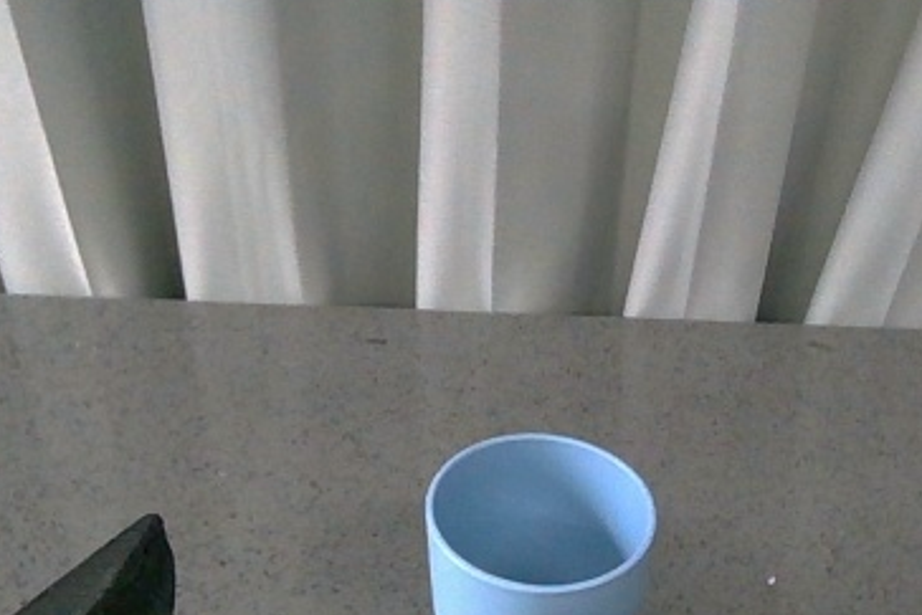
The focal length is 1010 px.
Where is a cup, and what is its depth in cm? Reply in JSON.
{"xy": [538, 522], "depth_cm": 39.5}
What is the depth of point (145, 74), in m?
0.614
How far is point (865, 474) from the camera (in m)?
0.534
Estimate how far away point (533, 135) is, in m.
0.604
